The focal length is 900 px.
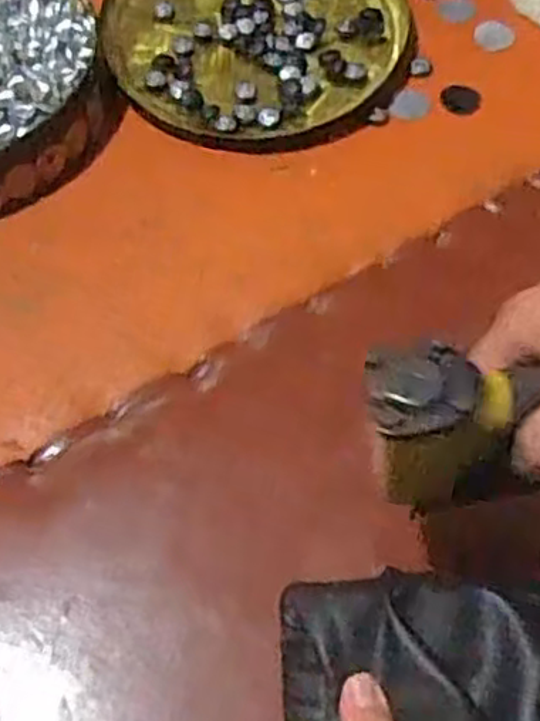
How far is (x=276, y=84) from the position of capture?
2.400 feet

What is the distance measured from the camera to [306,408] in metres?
0.61

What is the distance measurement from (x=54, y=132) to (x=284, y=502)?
1.057ft

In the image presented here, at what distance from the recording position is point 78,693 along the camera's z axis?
513mm

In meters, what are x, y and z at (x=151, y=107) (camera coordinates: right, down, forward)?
(-0.096, -0.204, 0.709)

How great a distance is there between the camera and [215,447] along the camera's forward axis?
588 mm

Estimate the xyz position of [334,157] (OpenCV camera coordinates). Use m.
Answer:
(0.051, -0.163, 0.717)

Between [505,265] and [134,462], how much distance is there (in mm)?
319

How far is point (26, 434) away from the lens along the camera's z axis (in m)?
0.59

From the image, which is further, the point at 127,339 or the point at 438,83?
the point at 438,83

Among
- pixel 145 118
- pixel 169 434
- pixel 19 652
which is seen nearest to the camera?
pixel 19 652

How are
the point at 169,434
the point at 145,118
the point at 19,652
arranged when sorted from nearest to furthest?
1. the point at 19,652
2. the point at 169,434
3. the point at 145,118

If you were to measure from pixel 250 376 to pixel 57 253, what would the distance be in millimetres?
170

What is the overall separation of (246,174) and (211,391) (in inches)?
7.51

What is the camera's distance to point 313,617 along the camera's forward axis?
47.9 cm

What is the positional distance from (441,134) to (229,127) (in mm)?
173

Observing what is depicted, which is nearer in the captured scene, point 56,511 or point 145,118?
point 56,511

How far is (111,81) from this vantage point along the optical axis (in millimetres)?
698

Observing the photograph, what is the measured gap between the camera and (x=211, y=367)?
0.62m

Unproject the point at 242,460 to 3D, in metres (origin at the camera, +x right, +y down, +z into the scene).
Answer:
(-0.019, 0.065, 0.587)

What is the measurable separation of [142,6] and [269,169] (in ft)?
0.68

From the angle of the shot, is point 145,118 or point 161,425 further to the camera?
point 145,118

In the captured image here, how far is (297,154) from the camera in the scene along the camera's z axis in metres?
0.71
